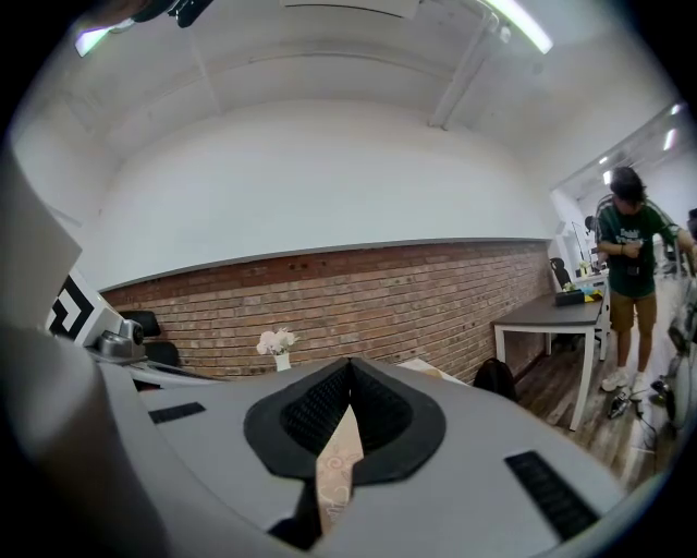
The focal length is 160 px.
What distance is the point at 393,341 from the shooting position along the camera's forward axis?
970 mm

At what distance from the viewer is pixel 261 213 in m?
0.86

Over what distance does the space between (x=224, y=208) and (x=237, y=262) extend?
357mm

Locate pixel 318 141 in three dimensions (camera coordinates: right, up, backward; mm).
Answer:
(-241, 1026, -1019)

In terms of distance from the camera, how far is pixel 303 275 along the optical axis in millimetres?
973

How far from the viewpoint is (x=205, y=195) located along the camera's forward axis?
2.662 feet

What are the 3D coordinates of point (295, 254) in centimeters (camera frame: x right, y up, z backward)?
(-31.1, 13.2, -90.1)

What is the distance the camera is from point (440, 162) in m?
1.18

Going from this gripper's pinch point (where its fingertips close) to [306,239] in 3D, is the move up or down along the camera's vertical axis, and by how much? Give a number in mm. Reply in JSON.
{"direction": "up", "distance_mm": 265}

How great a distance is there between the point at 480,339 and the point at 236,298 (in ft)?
5.81

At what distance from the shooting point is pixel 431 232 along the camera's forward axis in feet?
3.30

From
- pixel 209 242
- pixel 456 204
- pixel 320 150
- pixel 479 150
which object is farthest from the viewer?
pixel 479 150

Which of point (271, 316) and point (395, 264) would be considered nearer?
point (271, 316)

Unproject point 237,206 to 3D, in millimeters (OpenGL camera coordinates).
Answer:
(-683, 432, -841)

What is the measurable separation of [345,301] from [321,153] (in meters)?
1.04

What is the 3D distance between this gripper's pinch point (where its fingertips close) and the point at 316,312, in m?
0.87

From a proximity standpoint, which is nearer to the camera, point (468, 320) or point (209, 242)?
point (209, 242)

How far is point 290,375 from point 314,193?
3.414ft

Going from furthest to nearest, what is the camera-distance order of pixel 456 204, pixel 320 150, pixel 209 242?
pixel 456 204 → pixel 320 150 → pixel 209 242

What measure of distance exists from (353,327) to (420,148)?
5.196 feet

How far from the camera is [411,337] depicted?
991mm

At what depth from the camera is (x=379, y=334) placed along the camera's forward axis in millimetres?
968

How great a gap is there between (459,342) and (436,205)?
101.2cm

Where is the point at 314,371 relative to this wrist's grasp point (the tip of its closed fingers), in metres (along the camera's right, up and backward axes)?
(-0.015, -0.004, 0.014)

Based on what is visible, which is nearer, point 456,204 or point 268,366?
point 268,366

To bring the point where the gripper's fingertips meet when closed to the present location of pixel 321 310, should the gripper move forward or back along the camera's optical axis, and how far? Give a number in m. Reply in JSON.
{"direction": "forward", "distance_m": 0.843}

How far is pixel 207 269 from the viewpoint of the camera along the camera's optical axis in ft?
2.90
